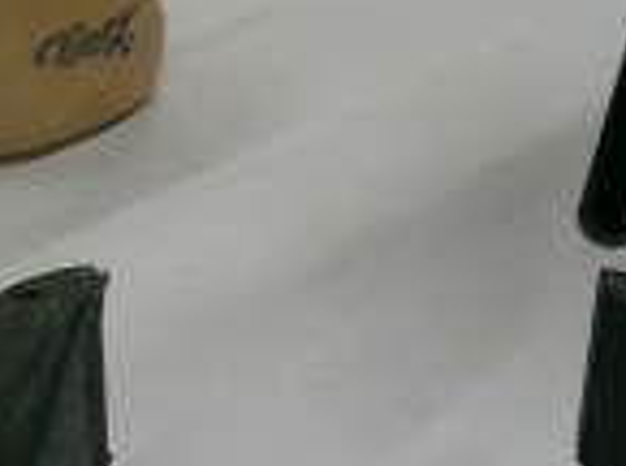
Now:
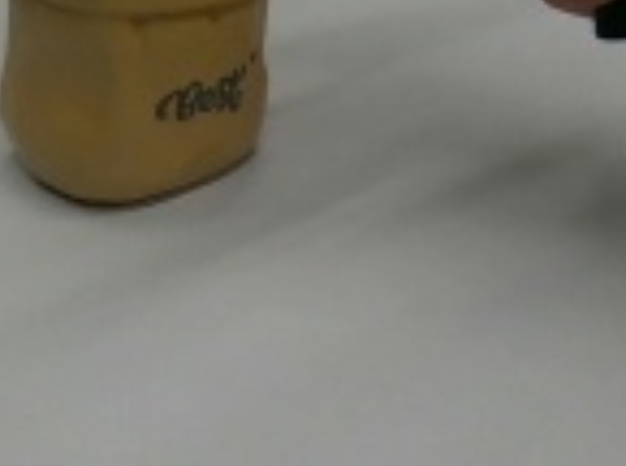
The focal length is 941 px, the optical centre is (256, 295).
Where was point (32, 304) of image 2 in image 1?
out of view
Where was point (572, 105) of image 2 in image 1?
[494, 42]
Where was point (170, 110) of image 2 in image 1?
[51, 55]
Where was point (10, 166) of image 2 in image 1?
out of view
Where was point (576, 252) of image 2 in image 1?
[491, 205]
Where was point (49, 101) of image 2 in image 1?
out of view
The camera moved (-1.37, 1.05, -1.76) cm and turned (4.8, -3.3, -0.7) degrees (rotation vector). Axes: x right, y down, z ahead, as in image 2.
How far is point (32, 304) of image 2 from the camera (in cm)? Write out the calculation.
In image 1: out of view, so can't triangulate
Depth by eye: about 24.4 cm
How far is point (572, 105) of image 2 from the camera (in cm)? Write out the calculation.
In image 1: (494, 42)
Lens distortion: small
With the camera's turn undone = (494, 42) rotated by (-4.8, 3.3, 0.7) degrees = (550, 125)
Disparity in x = 550 - 572 = -22 px
Pixels from centre = 550 - 256 = 294 px
Depth = (focal length * move right - pixels from centre * move ahead) / disparity = (941 * (-1.37) - 294 * (-1.76)) / (-22) = (-1289.17 - (-517.44)) / (-22) = -771.73 / (-22) = 35.1 cm
